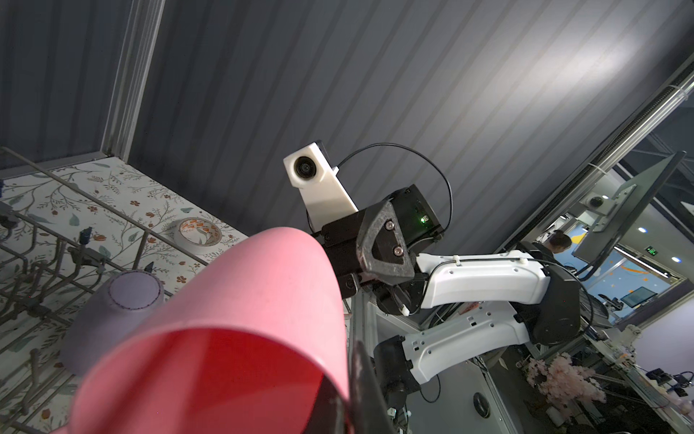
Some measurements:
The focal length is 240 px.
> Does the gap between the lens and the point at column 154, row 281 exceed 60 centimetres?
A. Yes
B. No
B.
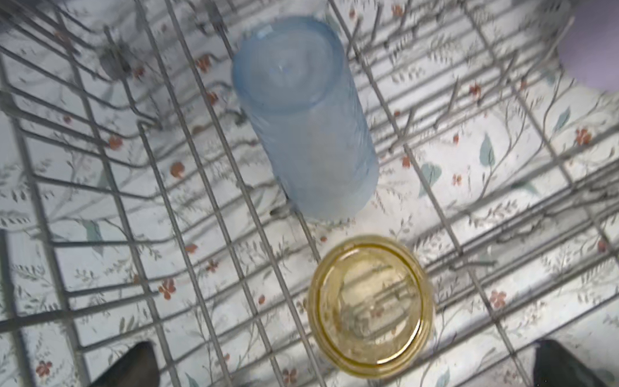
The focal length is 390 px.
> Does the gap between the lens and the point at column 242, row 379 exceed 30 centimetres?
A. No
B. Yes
B.
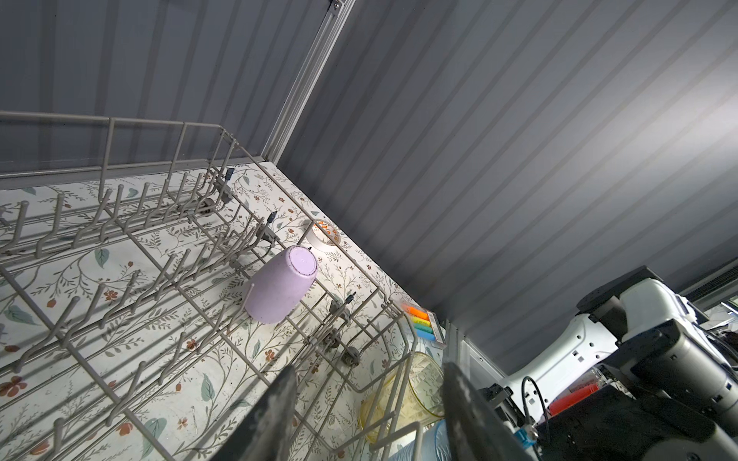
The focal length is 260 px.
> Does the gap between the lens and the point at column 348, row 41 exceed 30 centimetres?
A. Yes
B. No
A.
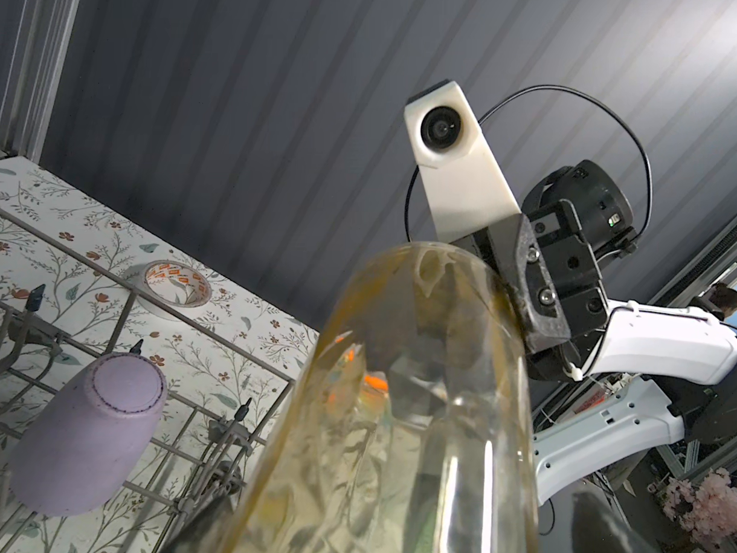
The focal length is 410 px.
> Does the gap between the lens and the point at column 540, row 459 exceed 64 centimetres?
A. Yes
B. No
B.
